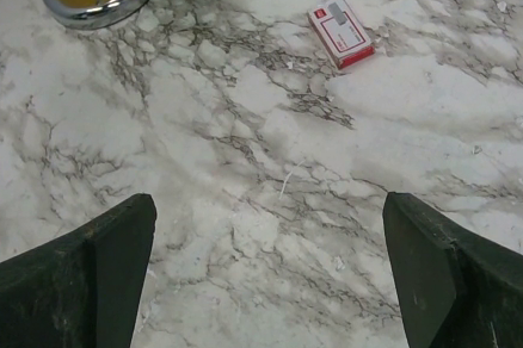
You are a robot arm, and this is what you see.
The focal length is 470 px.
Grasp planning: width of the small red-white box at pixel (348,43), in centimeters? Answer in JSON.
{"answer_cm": 3.8}
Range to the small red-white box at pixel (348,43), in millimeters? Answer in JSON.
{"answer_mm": 429}
